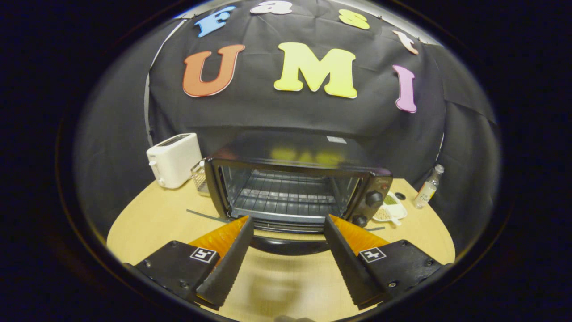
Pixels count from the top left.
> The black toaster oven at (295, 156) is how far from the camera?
Depth: 24.5 centimetres.
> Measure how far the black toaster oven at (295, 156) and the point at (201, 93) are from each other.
Somewhere around 58.5 centimetres.
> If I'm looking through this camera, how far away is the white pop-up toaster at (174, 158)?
About 36.3 centimetres.
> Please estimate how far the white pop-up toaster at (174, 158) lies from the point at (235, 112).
approx 32.8 centimetres
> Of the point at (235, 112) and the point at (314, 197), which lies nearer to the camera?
The point at (314, 197) is the nearer one.
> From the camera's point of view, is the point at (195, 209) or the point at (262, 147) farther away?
The point at (195, 209), it's more distant.
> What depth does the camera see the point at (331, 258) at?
Approximately 23.1 centimetres.
